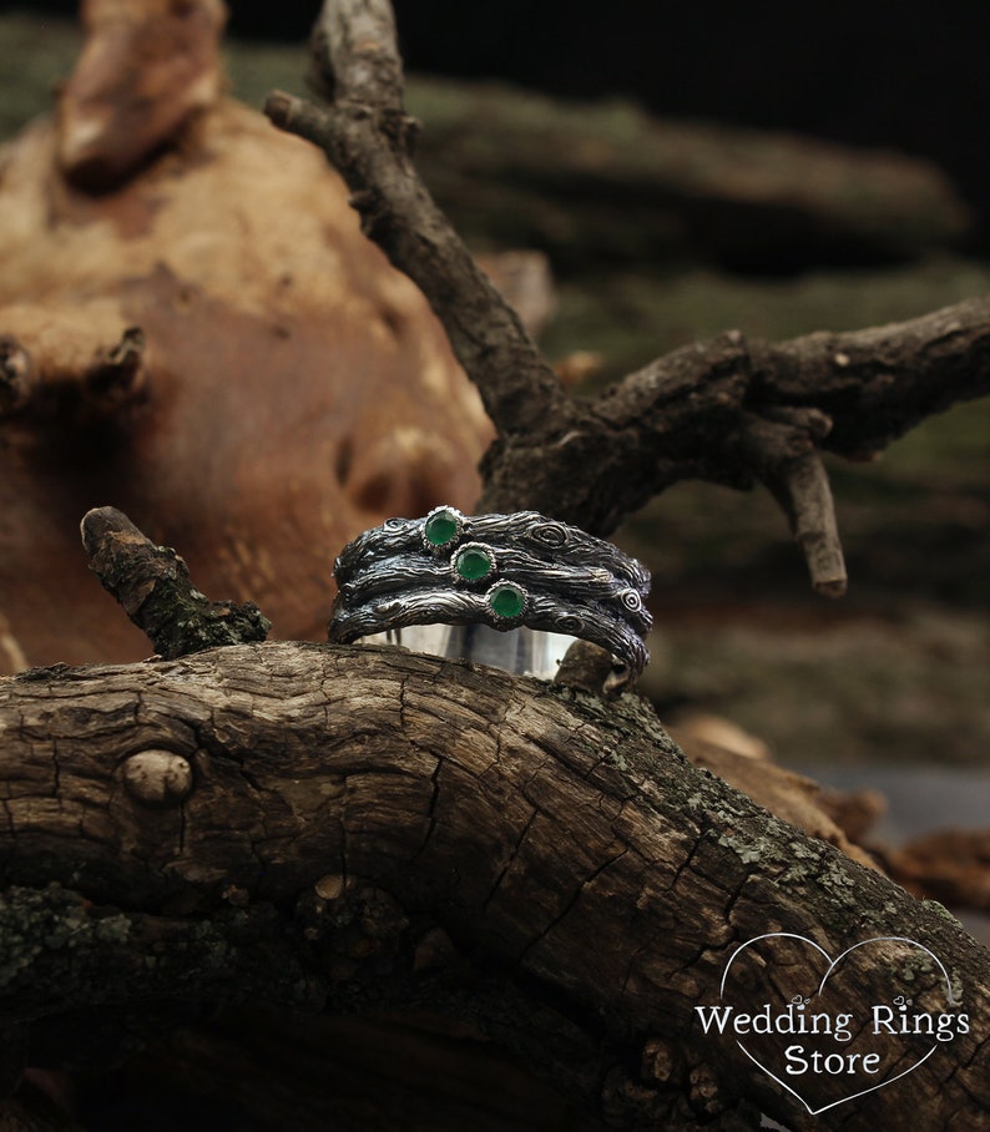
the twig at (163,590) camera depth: 13.8cm
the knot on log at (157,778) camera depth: 12.5cm
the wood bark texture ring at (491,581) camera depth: 14.1cm
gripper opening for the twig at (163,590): 0.5cm
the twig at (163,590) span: 1.4cm
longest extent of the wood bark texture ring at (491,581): 2.2cm
